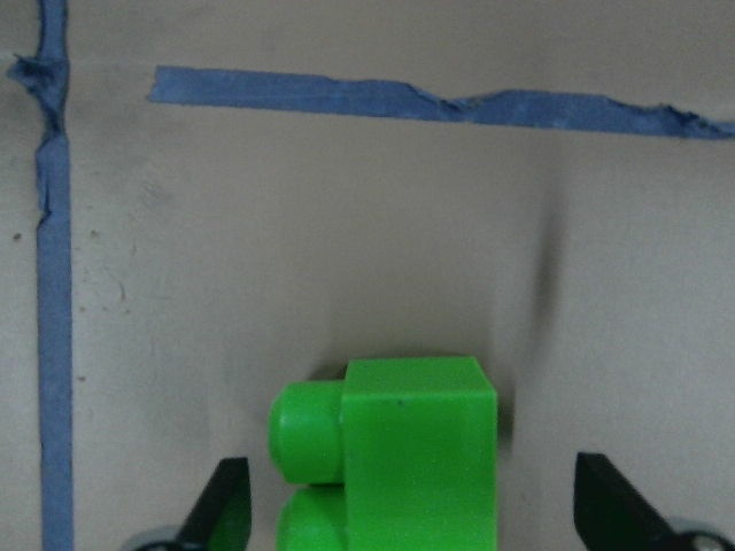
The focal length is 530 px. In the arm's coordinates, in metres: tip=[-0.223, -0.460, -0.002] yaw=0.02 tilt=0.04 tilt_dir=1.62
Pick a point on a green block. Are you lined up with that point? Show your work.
Green block: at (402, 433)
Where the gripper would land: (409, 467)
Offset right in the image ≈ -0.003 m
Offset up in the image ≈ 0.022 m
Image right, in the arm's axes = (cos(yaw), sin(yaw)) = (cos(0.02), sin(0.02)) = (1.000, 0.020)
Image up, in the arm's axes = (-sin(yaw), cos(yaw)) = (-0.020, 1.000)
Move = offset right × image right + offset up × image up = -0.003 × (1.000, 0.020) + 0.022 × (-0.020, 1.000) = (-0.003, 0.022) m
New position = tip + move = (-0.223, -0.460) + (-0.003, 0.022) = (-0.226, -0.438) m
Length of the move = √((-0.003)² + 0.022²) = 0.022 m
Lined up (within 0.02 m)? 0.022 ≥ 0.02, so no
